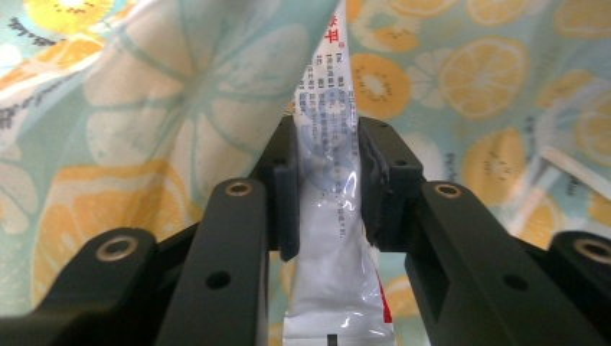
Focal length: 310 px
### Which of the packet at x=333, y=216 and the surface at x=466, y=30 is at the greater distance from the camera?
The surface at x=466, y=30.

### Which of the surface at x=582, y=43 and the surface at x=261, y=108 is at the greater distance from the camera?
The surface at x=582, y=43.

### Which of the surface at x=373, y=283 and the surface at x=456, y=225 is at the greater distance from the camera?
The surface at x=373, y=283.

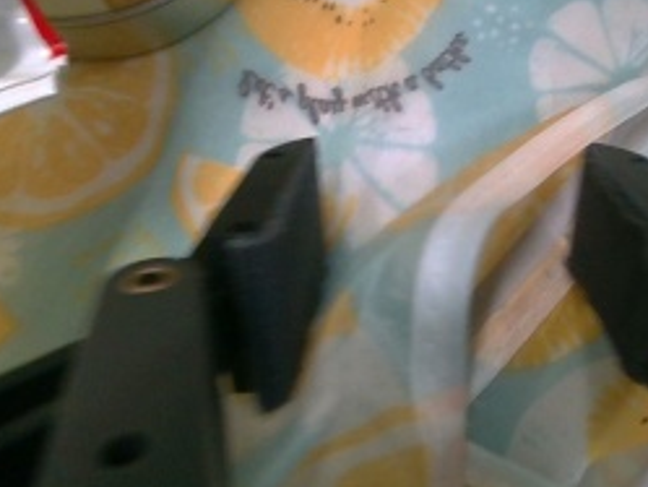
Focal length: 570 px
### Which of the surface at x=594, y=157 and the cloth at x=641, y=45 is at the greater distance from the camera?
The cloth at x=641, y=45.

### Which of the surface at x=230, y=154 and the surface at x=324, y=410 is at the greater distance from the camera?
The surface at x=230, y=154.

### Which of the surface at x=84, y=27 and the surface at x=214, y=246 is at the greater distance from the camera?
The surface at x=84, y=27.

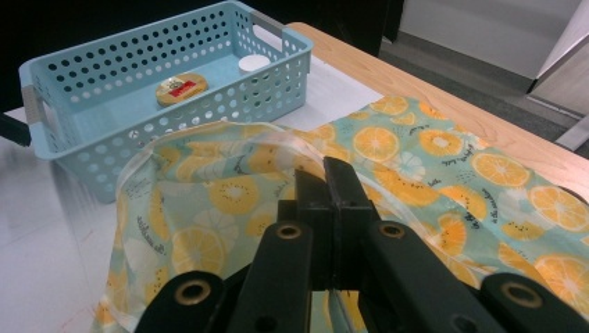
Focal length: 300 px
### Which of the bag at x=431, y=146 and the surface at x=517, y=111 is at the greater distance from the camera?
The surface at x=517, y=111.

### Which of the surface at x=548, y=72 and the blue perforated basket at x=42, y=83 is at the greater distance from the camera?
The surface at x=548, y=72.

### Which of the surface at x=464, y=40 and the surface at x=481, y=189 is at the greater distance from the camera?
The surface at x=464, y=40.

